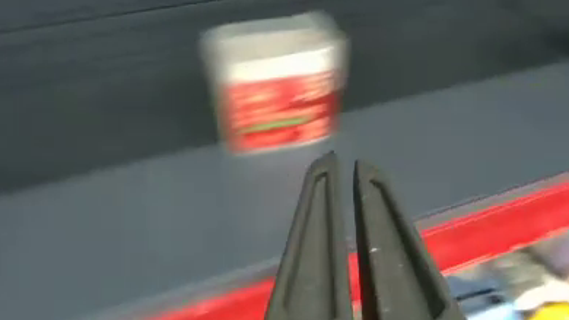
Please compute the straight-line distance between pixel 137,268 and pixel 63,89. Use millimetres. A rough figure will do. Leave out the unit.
277
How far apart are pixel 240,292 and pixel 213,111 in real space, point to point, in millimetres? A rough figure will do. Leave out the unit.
199
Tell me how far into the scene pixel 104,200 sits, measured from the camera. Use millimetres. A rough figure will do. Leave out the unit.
372
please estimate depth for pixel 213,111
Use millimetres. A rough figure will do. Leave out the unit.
454
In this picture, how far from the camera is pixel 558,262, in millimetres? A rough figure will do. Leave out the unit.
741
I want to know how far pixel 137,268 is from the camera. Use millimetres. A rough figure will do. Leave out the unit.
317
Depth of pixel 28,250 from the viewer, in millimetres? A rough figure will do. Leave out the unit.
338
